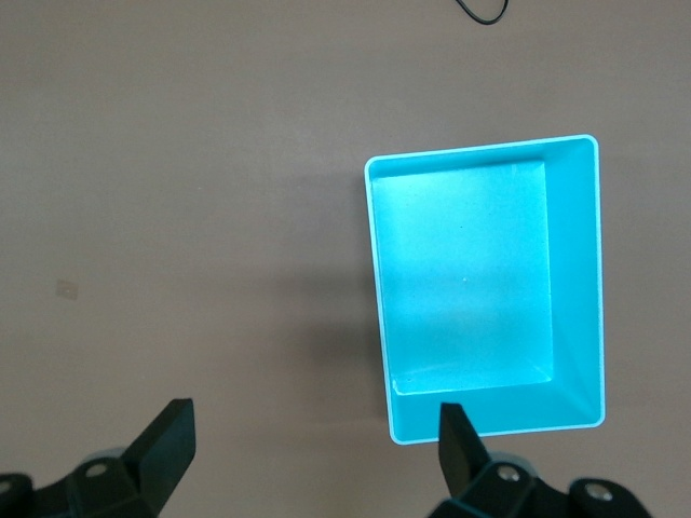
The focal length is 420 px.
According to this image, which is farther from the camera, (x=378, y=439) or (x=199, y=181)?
(x=378, y=439)

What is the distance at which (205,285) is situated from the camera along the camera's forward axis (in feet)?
1.82

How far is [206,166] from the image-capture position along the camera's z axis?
21.11 inches

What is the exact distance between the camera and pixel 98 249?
552 millimetres

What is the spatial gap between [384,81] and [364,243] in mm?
204

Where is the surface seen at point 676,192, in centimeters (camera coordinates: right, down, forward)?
(42.0, -8.7, 53.0)

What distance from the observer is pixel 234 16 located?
51.3 centimetres

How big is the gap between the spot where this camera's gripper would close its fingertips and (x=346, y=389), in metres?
0.42

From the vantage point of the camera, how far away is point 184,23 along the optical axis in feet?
1.69

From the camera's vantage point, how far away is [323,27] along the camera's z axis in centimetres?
51.2

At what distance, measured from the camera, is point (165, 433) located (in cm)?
12.6

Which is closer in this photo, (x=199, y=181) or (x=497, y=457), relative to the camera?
(x=199, y=181)

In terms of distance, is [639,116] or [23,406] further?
[23,406]

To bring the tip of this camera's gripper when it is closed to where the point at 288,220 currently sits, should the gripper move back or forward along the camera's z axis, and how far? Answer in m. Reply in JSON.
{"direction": "forward", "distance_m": 0.379}

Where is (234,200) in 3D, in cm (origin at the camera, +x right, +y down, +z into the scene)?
(-14.7, -7.8, 54.1)

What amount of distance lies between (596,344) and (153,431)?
1.561 feet

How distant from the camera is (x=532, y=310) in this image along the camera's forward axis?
1.811 ft

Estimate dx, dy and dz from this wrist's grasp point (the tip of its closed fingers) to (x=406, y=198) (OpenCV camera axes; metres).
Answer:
(0.086, -0.140, 0.373)

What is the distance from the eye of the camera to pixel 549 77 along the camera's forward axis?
0.52 m

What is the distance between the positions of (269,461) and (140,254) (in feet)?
1.10

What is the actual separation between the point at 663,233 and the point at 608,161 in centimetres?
12.1

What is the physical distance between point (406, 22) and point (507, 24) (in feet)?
0.41

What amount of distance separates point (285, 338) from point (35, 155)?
0.40 meters

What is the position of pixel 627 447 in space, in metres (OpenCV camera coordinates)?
(0.388, 0.259, 0.573)

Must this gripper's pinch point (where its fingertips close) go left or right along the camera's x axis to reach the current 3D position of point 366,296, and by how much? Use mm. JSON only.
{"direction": "right", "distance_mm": 35}
